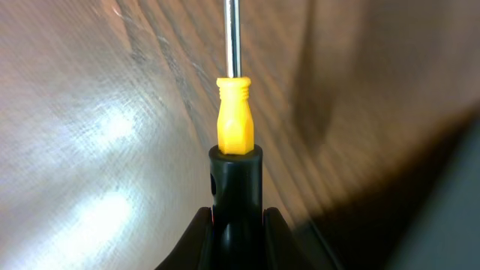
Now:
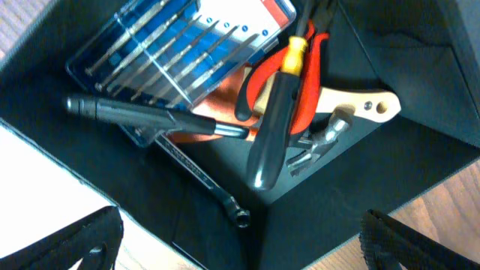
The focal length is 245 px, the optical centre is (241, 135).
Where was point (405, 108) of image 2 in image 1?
out of view
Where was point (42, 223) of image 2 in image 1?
out of view
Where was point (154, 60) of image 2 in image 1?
out of view
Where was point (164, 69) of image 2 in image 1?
out of view
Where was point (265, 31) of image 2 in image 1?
out of view
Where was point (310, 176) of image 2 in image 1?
out of view
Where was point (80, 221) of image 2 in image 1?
on the gripper
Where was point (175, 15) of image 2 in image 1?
out of view
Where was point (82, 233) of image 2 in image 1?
on the gripper
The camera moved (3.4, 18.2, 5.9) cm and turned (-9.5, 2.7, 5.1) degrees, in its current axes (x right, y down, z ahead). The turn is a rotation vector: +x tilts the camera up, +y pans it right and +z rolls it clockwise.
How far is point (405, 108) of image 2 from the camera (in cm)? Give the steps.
In image 1: out of view, so can't triangulate
Depth ≈ 18.7 cm
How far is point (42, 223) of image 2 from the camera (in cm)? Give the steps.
In image 1: out of view, so can't triangulate
Depth ≈ 21.4 cm
